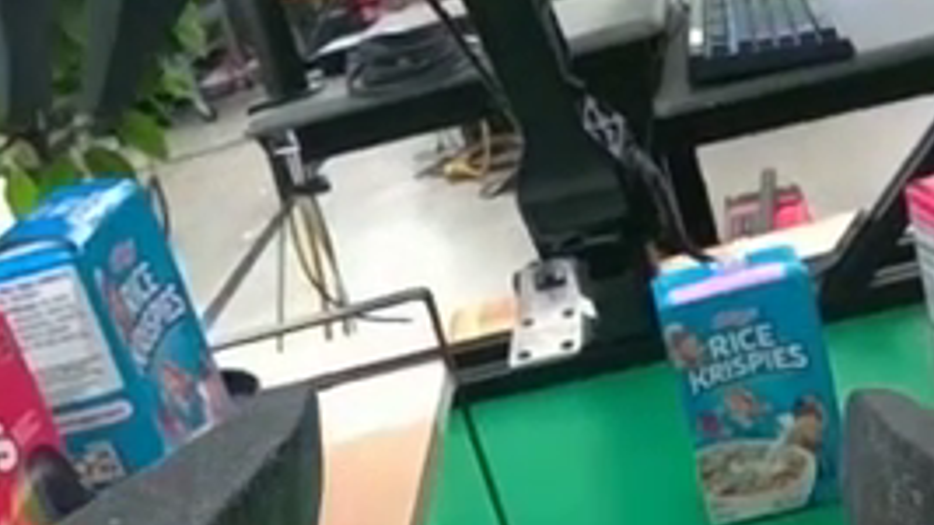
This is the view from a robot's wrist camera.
the blue cereal box at x=739, y=320_width - 6.8 cm
the blue cereal box at x=739, y=320 length - 12.8 cm
the blue cereal box at x=739, y=320 camera depth - 52.5 cm
